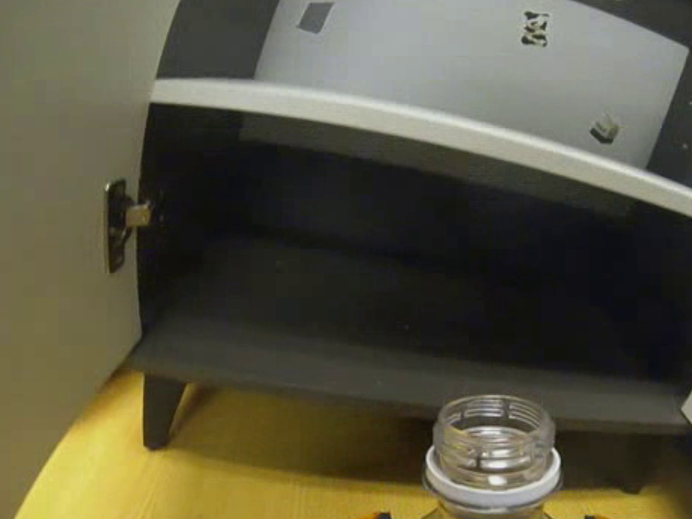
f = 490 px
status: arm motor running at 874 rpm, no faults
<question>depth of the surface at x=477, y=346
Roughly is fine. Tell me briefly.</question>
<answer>Its depth is about 372 mm.</answer>
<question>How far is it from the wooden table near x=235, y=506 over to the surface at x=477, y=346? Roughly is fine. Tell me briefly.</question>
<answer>It's about 247 mm.</answer>
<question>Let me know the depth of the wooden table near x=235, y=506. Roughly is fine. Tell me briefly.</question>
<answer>Approximately 330 mm.</answer>
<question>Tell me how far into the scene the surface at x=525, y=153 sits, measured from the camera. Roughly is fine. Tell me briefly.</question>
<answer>About 255 mm from the camera.</answer>
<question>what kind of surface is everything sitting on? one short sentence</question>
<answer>it's a yellowish, light wood surface.</answer>
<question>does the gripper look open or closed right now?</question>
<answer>open around something</answer>
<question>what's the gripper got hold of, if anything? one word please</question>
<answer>bottle</answer>
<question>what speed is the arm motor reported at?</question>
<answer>874 rpm</answer>
